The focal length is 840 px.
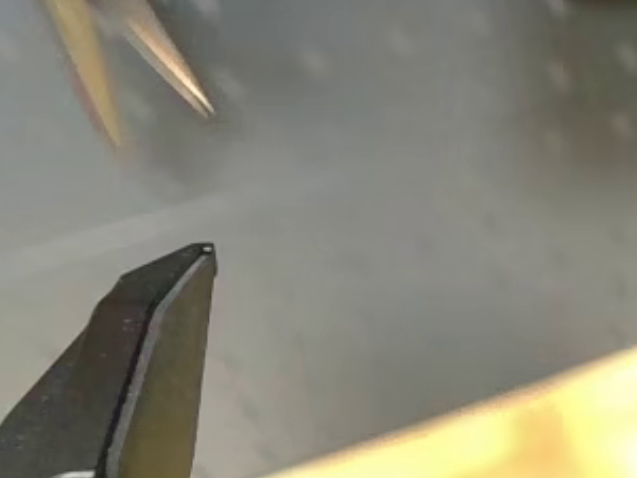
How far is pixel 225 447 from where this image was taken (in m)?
0.286

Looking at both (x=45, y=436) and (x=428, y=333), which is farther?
(x=428, y=333)

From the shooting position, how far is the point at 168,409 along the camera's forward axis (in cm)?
10.5

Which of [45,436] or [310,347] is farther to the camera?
[310,347]

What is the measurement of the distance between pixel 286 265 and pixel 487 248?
0.064 metres

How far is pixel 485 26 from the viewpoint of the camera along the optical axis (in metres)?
0.220

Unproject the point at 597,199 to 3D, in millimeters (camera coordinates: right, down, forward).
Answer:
(91, -13, 260)

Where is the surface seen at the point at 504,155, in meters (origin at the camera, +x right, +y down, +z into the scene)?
(0.056, -0.025, 0.242)

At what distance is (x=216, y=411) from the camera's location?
275 millimetres

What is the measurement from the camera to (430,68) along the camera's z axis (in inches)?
8.84

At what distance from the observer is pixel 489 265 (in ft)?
0.864

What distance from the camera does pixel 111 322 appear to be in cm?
10.4

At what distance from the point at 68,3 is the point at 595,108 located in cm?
14.6

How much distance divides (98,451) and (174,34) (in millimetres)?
140

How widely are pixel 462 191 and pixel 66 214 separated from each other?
0.111 metres

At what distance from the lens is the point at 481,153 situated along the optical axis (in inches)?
9.50

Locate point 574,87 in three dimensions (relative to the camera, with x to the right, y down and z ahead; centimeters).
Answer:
(7.5, -4.4, 23.4)

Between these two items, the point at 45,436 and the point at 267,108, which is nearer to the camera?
the point at 45,436

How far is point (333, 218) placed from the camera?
0.243 meters

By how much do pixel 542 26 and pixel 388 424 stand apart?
15.0 centimetres

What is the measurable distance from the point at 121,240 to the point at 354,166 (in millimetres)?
67
